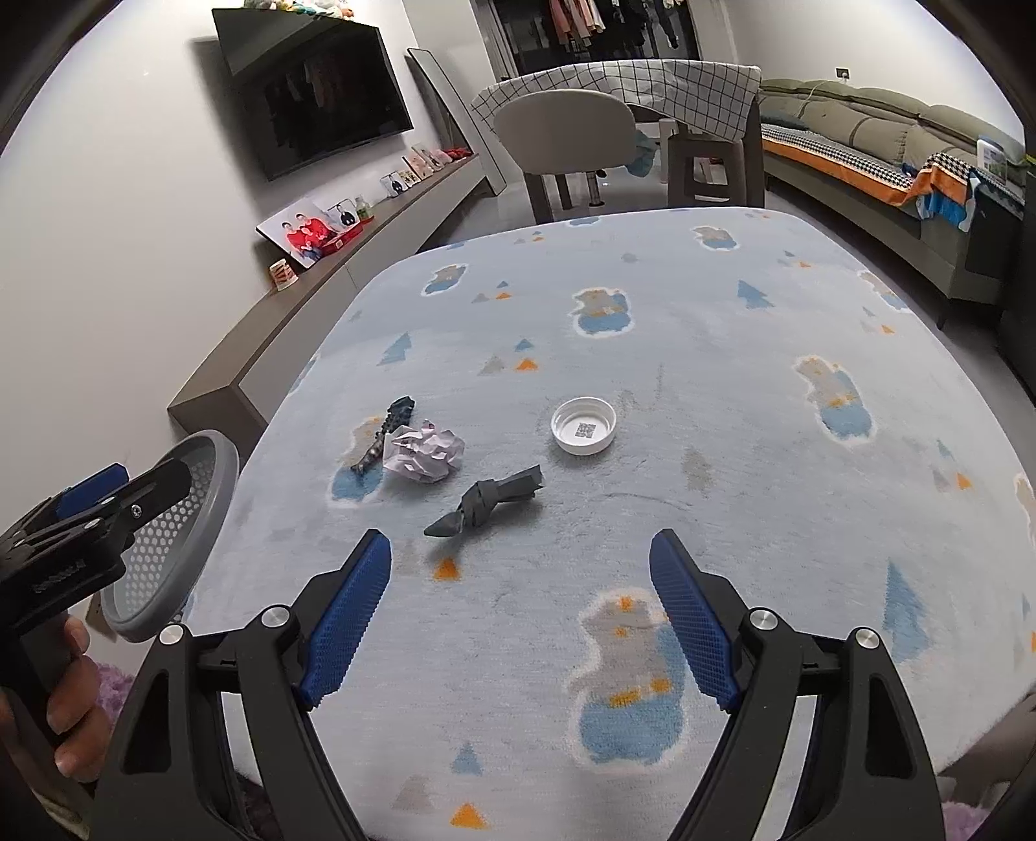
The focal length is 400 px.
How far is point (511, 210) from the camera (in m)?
2.292
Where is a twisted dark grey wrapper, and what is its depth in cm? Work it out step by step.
Pixel: (486, 501)
Endpoints: (424, 534), (541, 469)
Size in the image = sqrt((541 - 424)^2 + (534 - 469)^2) = 134 px
Actual size ≈ 7.3 cm
Depth = focal length * actual size / size in the image = 400 * 7.3 / 134 = 21.8 cm
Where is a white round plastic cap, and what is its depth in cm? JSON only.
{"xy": [583, 426], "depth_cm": 25.3}
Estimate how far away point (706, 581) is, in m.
0.086
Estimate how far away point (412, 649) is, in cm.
18.1
